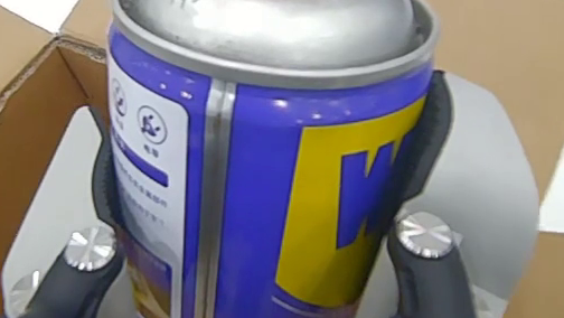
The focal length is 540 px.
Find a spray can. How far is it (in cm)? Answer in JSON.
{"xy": [270, 62], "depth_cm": 8.3}
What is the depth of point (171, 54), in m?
0.085
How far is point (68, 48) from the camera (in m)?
0.338
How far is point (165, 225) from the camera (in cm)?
10.0
